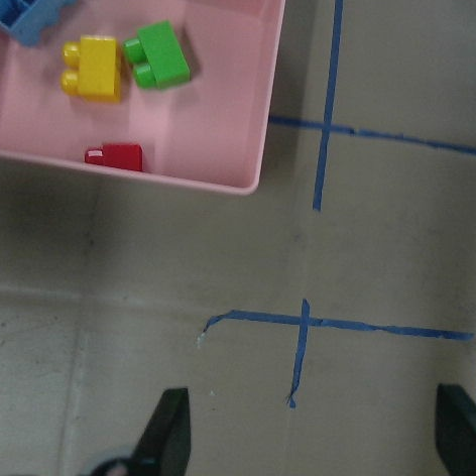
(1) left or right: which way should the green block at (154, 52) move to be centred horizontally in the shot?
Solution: right
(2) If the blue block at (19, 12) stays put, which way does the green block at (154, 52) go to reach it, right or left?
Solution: left
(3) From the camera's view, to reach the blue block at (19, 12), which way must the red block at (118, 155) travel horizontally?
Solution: left
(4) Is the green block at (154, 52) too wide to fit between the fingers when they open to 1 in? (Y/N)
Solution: Y
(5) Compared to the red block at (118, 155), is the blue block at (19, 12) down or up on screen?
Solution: up
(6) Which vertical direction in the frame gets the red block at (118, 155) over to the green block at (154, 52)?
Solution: up
